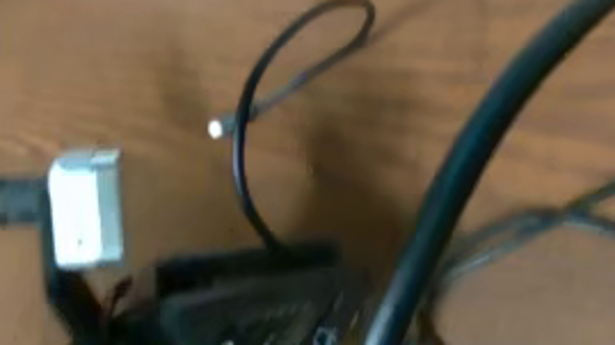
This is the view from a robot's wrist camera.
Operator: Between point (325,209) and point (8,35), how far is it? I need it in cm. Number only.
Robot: 45.0
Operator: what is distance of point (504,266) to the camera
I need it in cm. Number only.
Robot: 31.0
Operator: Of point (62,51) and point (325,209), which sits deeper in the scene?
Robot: point (62,51)
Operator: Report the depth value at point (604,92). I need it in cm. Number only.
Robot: 30.3
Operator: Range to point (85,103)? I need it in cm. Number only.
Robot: 56.7
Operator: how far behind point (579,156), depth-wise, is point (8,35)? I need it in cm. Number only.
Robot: 39.4
